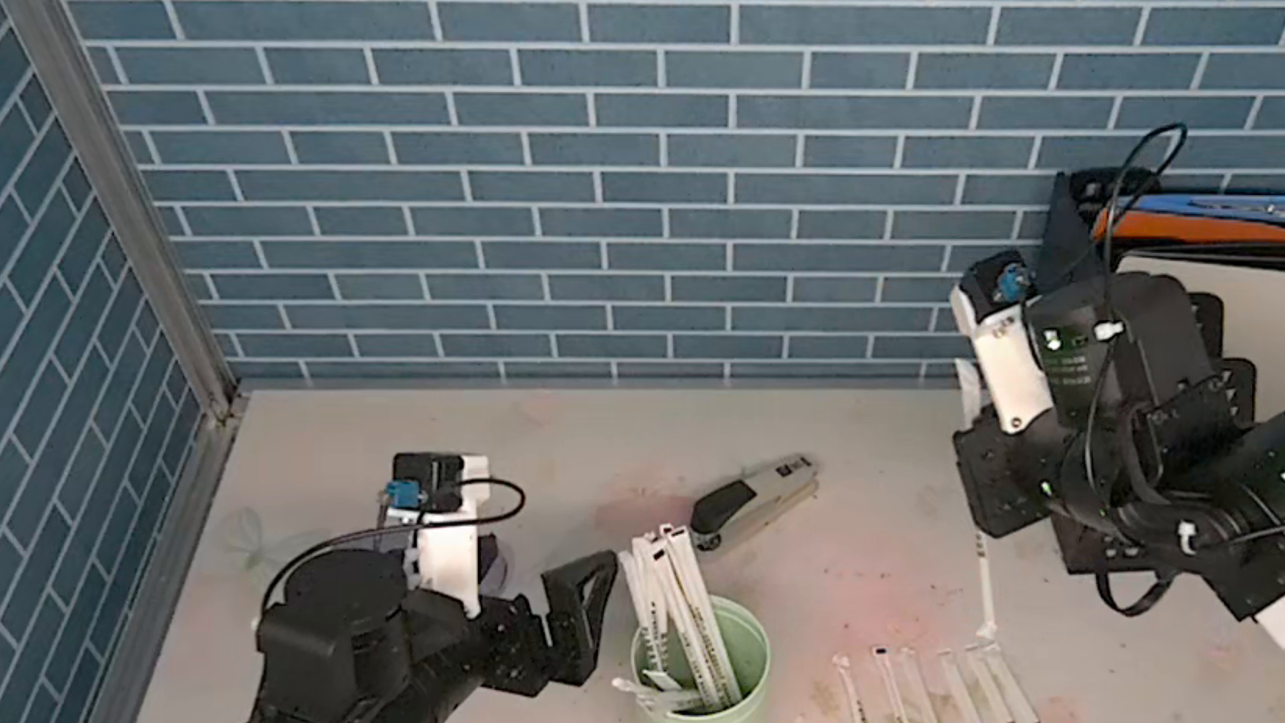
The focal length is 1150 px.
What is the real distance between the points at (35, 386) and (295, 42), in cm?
35.9
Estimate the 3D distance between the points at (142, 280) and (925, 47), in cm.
77.7
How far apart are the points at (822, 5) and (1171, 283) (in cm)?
54.9
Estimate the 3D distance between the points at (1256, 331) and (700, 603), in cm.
51.0
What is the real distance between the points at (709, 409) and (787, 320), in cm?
12.7
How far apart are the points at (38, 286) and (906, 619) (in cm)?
79.9
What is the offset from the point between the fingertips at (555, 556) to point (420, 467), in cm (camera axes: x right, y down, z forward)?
-5.4, -5.5, -12.4
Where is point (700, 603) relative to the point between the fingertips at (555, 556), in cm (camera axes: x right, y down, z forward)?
9.1, 4.3, 12.8
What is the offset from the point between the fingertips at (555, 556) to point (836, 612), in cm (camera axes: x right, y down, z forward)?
21.3, 7.1, 31.6
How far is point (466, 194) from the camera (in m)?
1.091
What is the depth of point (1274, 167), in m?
1.069
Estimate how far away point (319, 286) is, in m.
1.176
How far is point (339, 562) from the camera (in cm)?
56.6
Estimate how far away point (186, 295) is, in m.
1.165
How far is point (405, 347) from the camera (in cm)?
123.9
